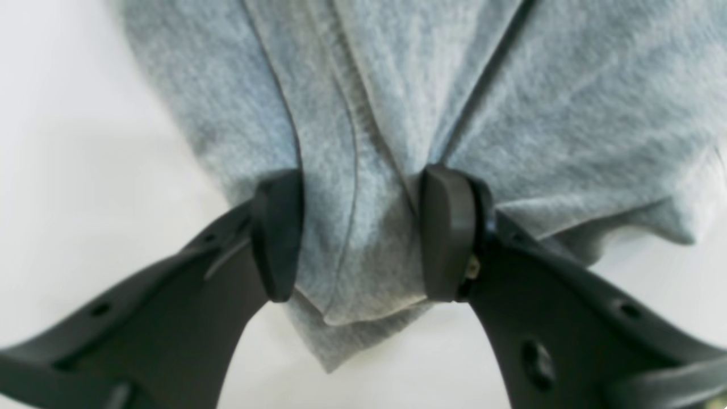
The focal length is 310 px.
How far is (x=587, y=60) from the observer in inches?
3.66

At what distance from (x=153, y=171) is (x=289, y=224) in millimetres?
68

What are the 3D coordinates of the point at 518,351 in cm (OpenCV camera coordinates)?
(3.6, 3.5, 7.4)

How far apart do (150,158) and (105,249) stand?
4.9cm

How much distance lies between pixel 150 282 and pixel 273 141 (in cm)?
6.0

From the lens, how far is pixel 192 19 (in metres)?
0.10

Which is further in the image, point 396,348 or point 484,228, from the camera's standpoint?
point 396,348

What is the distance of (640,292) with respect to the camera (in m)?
0.12

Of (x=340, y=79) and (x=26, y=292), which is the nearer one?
(x=340, y=79)

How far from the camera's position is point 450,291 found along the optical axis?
0.09m

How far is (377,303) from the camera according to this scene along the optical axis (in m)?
0.11

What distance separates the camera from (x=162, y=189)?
12.4cm

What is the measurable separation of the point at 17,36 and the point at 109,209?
72mm

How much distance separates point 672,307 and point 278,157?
6.42 inches

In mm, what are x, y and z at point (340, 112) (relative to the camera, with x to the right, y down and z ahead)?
(-9, -31, 101)

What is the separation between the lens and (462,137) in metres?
0.10

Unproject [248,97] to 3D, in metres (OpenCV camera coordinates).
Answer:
(-0.041, -0.037, 0.104)

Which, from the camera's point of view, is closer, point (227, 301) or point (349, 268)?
point (227, 301)

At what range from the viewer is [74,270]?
13.8 centimetres

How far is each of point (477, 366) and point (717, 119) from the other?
119 millimetres

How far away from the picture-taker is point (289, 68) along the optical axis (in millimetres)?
102
